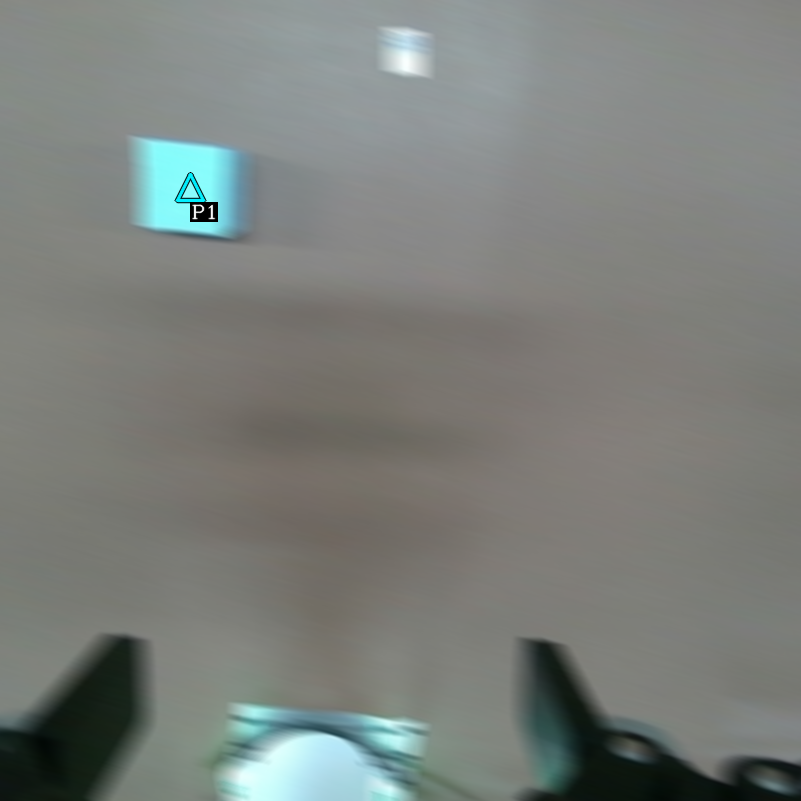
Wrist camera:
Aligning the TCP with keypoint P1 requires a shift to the left.
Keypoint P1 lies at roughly 17.9 inches from the camera.
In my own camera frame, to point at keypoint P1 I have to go up.
